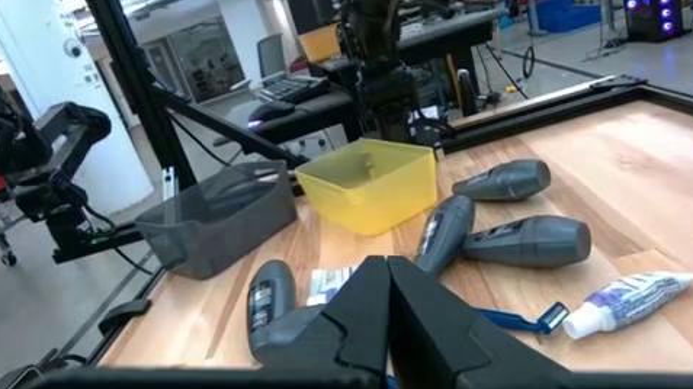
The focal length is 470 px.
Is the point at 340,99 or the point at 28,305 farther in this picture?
the point at 28,305

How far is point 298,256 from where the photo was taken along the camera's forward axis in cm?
58.1

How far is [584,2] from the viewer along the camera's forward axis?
5322 mm

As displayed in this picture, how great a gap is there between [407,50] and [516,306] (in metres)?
1.036

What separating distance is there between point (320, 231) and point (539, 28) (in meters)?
5.859

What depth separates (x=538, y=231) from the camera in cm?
39.0

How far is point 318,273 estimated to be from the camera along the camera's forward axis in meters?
0.511

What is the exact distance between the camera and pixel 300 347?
6.4 cm

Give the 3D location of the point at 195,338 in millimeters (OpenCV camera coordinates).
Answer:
(-153, 146, 473)

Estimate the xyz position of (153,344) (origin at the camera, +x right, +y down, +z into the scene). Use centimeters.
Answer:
(-20.1, 15.6, 48.5)

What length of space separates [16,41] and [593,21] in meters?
5.756

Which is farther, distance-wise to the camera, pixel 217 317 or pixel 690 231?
pixel 217 317

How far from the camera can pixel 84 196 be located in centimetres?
85.2

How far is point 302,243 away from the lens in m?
0.613

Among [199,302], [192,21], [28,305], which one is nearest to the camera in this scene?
[199,302]

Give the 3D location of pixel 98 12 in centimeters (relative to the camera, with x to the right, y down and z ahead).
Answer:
(-36.7, -27.0, 68.7)

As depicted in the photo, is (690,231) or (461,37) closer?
(690,231)

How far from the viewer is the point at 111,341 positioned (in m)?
0.524

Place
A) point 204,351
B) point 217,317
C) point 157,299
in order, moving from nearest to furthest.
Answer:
point 204,351 < point 217,317 < point 157,299

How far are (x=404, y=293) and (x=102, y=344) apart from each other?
0.545 meters

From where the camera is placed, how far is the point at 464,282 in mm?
420

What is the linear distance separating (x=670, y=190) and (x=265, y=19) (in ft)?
16.255
